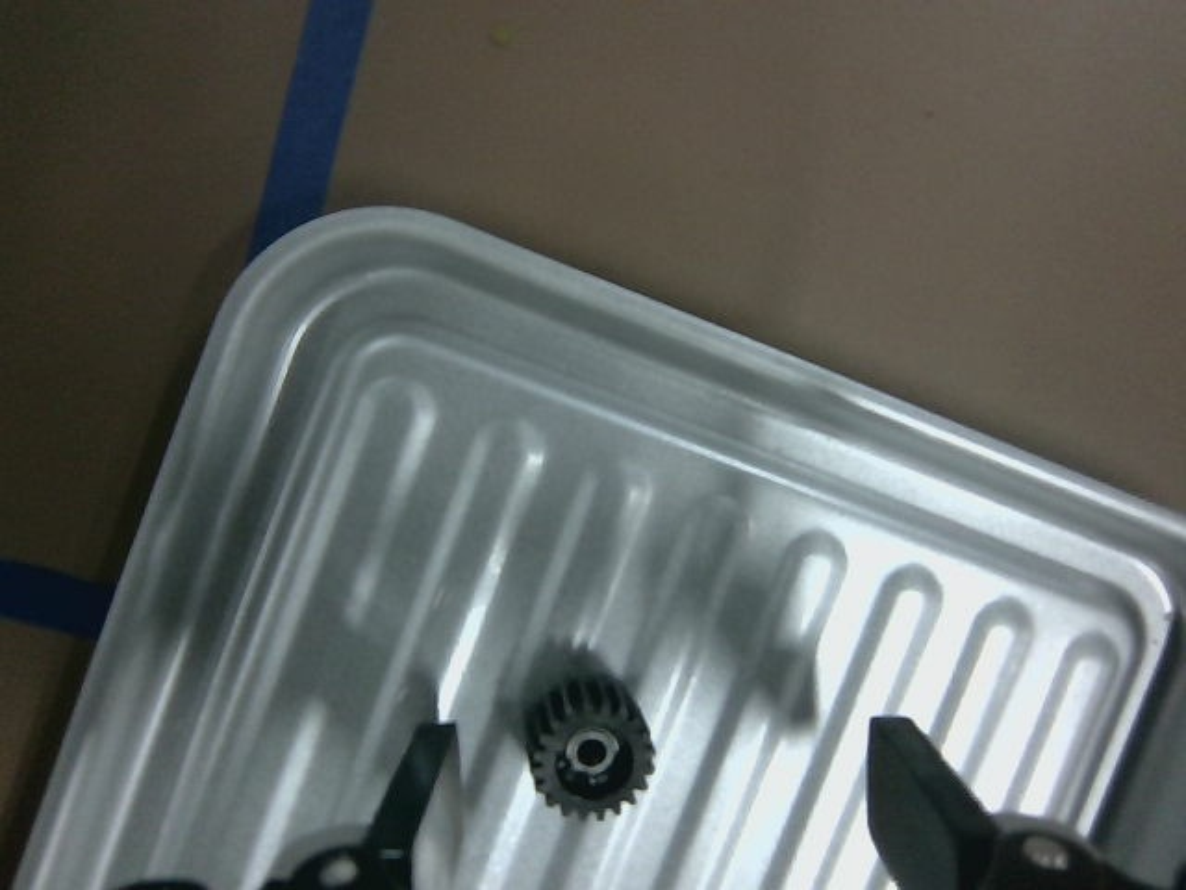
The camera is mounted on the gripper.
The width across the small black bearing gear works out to 2 cm.
